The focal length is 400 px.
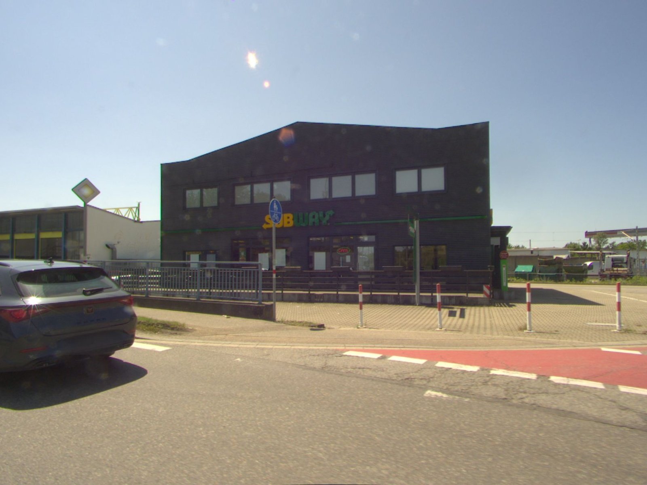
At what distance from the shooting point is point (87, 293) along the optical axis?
481cm

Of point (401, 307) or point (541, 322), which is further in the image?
point (401, 307)

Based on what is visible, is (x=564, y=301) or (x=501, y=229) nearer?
(x=564, y=301)

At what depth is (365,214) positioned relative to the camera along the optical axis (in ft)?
61.9

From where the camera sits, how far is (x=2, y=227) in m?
38.1

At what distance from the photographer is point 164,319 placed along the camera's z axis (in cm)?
962

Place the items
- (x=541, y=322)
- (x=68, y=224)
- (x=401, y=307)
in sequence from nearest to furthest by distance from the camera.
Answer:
(x=541, y=322) < (x=401, y=307) < (x=68, y=224)

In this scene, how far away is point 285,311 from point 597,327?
30.2ft

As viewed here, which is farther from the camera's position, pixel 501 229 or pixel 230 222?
pixel 501 229

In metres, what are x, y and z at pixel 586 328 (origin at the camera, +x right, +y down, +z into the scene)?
(6.06, 1.91, 9.00)

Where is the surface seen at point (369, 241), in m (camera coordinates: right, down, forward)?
(2.64, -0.04, 22.77)

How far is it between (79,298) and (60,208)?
1304 inches

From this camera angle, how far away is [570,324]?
32.0ft

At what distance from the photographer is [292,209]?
20346 mm

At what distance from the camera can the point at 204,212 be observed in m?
22.4

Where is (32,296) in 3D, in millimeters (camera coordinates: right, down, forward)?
(-3079, 546, 4250)

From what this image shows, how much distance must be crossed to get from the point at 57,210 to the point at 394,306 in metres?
30.6

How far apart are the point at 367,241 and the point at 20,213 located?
32214mm

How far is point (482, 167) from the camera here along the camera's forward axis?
1702 cm

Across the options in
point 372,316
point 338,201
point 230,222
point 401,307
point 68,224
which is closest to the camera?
point 372,316

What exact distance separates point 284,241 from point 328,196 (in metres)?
6.11

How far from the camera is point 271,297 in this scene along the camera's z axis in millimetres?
17215

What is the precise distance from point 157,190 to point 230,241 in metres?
6.22
